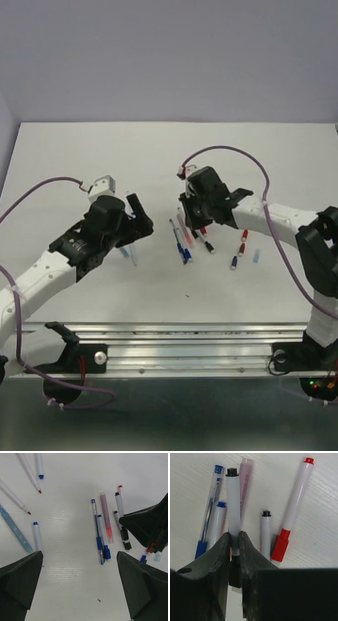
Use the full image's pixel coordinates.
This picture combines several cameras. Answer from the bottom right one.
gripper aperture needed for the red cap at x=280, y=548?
About 1.2 centimetres.
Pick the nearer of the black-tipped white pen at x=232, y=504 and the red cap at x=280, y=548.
The black-tipped white pen.
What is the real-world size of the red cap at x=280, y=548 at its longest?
About 3.3 centimetres.
